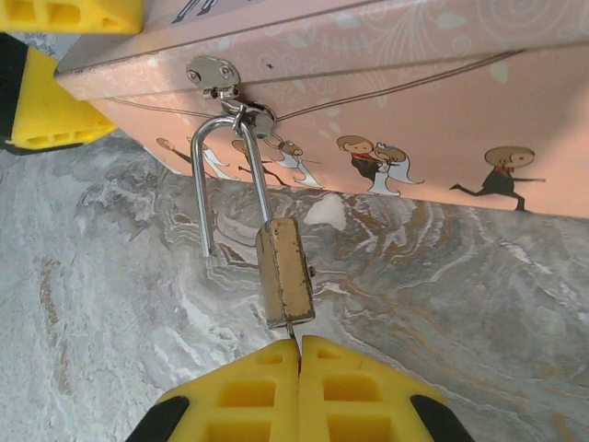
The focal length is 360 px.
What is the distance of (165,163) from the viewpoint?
22.3 cm

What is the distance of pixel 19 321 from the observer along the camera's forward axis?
241 mm

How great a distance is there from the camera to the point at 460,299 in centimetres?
12.1

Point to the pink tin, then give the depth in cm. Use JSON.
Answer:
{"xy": [386, 102], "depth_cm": 9.8}

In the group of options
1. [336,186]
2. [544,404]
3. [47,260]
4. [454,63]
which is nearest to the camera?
[454,63]

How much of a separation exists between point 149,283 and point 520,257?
177 mm

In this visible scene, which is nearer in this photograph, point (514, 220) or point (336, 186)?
point (514, 220)

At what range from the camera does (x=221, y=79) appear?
0.383ft

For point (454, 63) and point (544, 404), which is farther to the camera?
point (544, 404)

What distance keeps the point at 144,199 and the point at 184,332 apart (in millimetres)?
111

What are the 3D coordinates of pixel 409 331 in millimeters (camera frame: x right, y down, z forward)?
(39, 38, 124)

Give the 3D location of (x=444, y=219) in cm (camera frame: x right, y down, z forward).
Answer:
(5.7, -0.1, 13.7)

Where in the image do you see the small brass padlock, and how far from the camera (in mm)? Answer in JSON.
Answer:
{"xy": [283, 271], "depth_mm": 92}

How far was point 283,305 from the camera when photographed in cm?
8.9

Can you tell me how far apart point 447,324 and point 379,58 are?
8.6cm

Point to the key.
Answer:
[291,330]

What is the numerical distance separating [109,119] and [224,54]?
0.12m

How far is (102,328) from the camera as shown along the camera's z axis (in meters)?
0.20

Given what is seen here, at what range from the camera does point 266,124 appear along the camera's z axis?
12.7 cm

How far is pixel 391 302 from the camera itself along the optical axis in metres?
0.13
